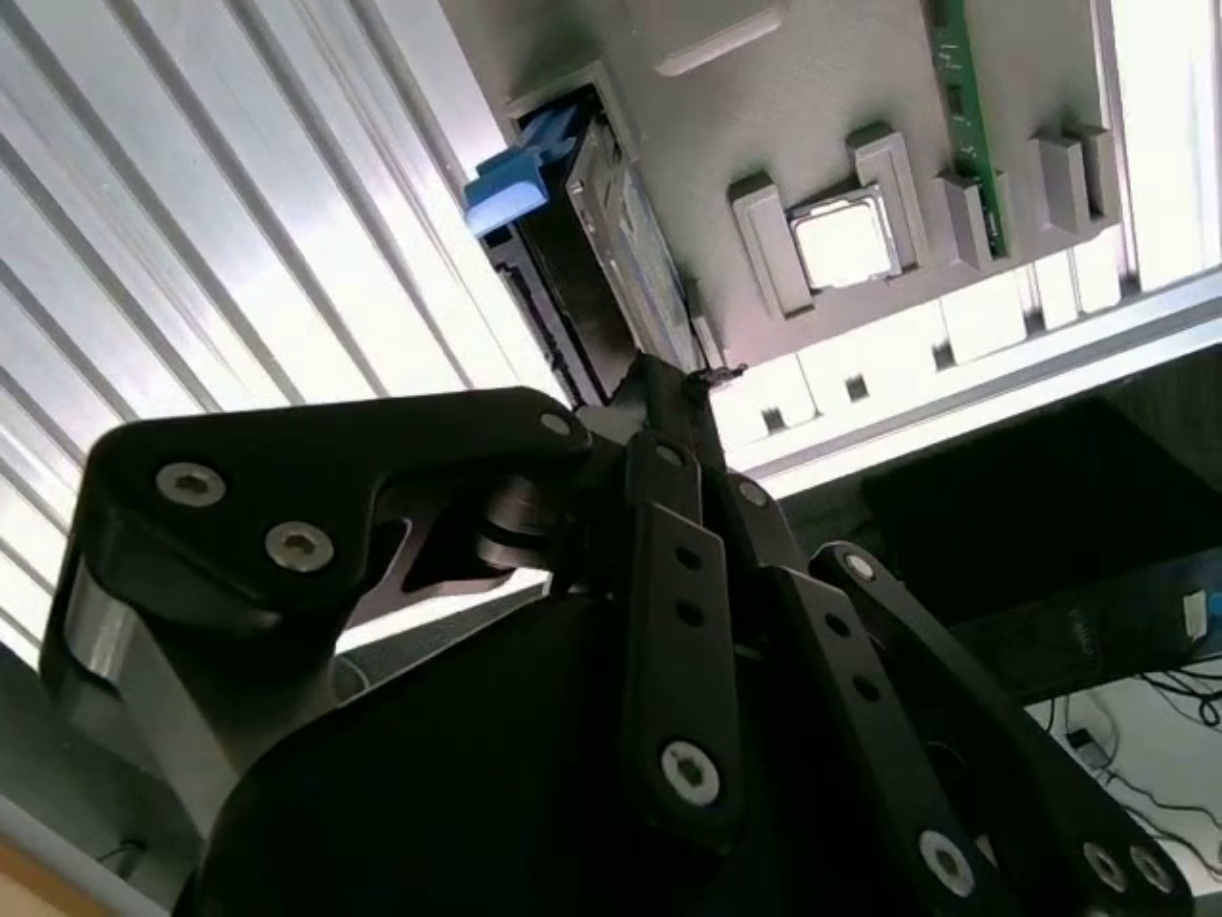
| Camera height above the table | 12.0 inches |
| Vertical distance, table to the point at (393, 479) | 9.1 inches |
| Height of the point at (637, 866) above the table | 10.7 inches |
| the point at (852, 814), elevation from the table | 10.3 inches |
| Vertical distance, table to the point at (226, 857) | 10.9 inches |
